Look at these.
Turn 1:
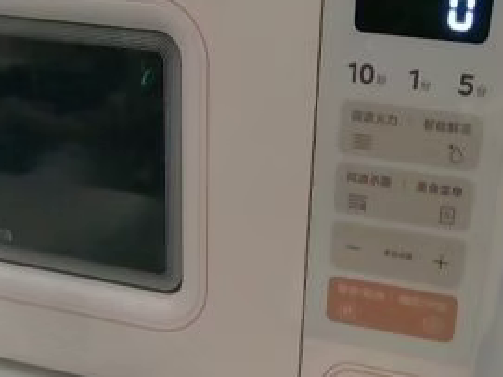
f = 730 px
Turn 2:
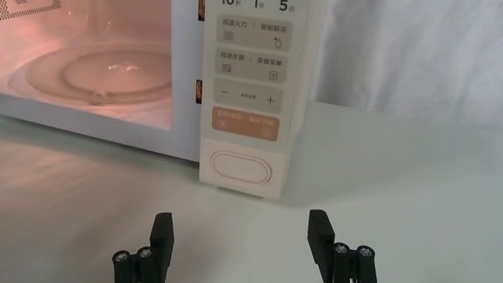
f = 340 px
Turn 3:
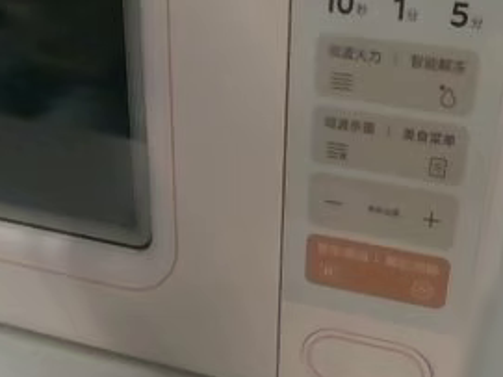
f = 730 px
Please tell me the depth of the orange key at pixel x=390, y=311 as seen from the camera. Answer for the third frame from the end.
327 mm
